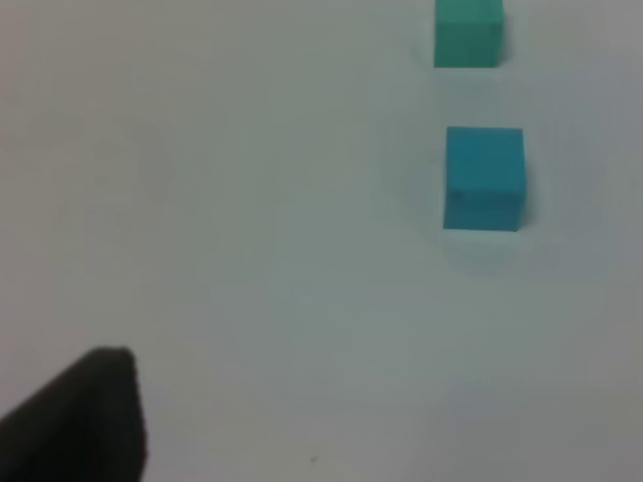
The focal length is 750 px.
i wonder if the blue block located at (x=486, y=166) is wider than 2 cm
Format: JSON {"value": true}
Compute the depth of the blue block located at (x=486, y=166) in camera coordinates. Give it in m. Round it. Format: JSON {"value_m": 0.38}
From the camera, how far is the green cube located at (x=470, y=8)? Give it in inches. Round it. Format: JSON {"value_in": 18}
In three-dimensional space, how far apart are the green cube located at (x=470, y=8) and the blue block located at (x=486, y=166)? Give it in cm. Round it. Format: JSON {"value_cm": 12}
